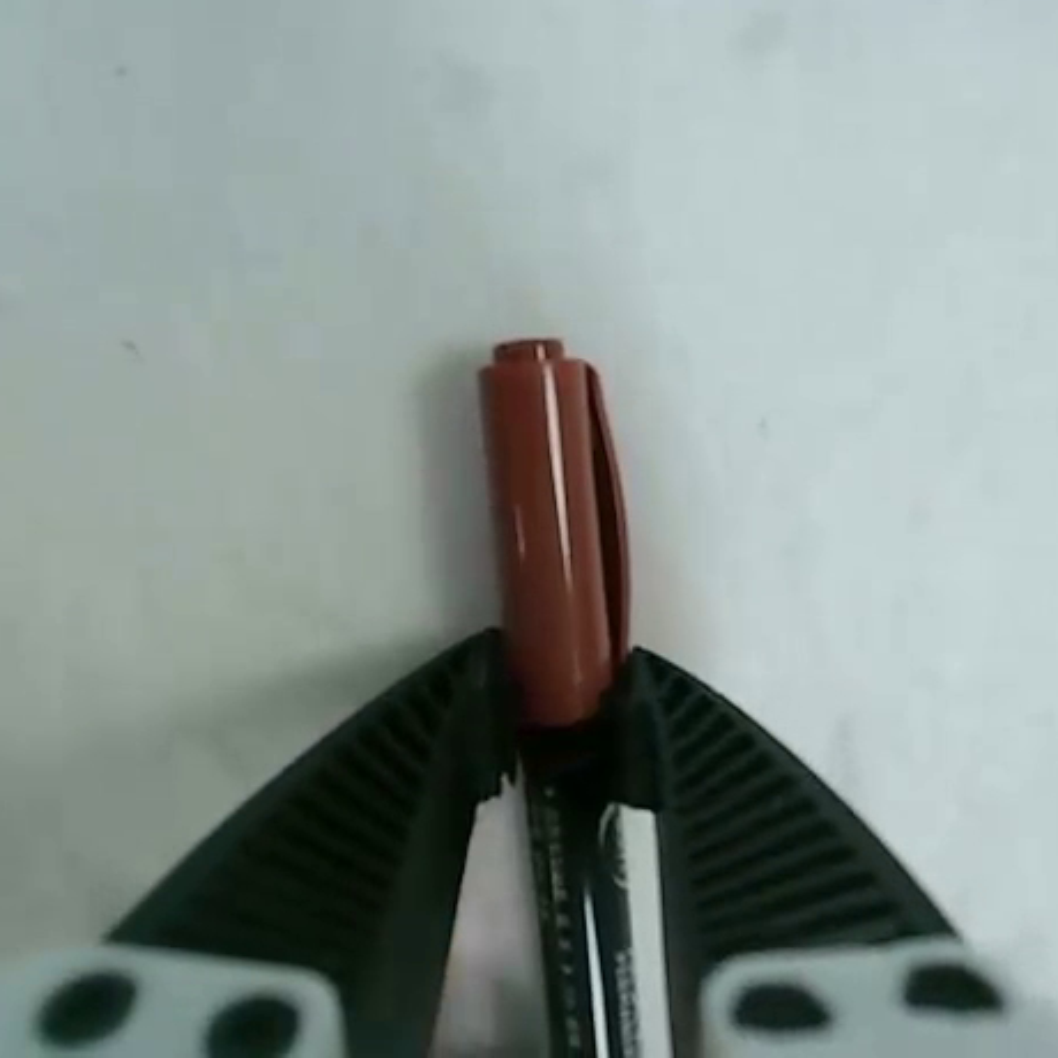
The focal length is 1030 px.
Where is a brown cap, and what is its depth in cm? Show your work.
Pixel: (548, 442)
Opposite edges: (539, 341), (580, 718)
Size in the image = sqrt((580 - 539)^2 + (718 - 341)^2) = 379 px
Physical size: about 4.7 cm
Depth = focal length * physical size / size in the image = 1030 * 4.7 / 379 = 12.8 cm
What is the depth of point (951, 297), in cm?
13.8
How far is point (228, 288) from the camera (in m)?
0.131
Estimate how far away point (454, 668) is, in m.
0.120
